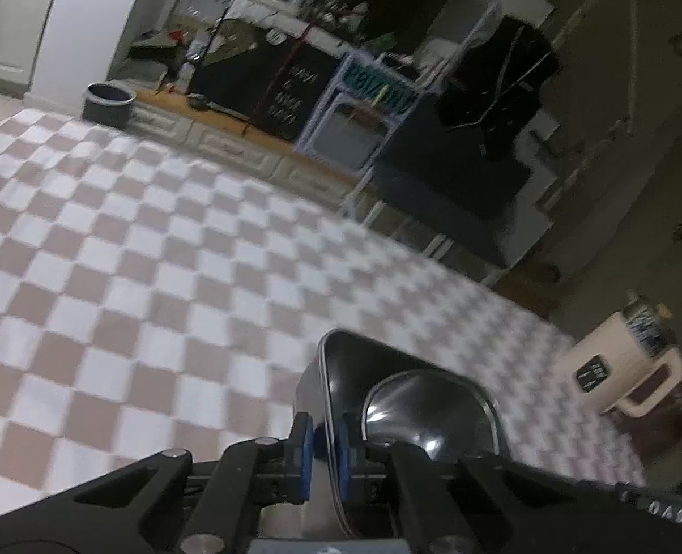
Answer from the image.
- What's the distance to the checkered tablecloth near x=102, y=274 from the camera position? Roughly is fine. Write numbers in words.
- Three hundred thirty millimetres
- How much distance separates the camera from the cream electric kettle near x=623, y=365? Roughly is fine. Write numbers in words.
- Six hundred seventeen millimetres
- How far away from the viewer does the bin near x=108, y=104 sit? Roughly is fine. Write numbers in words.
- One thousand five hundred five millimetres
- Which object has the greater depth, the spot at pixel x=106, y=537 or the spot at pixel x=81, y=415?
- The spot at pixel x=81, y=415
- How far back from the lens is the spot at pixel x=574, y=428? Roughly is fine. Write numbers in words.
- Five hundred eighty-four millimetres
- Camera distance of the spot at pixel x=226, y=371? Roughly is fine. Write numbers in words.
- Three hundred thirty-two millimetres
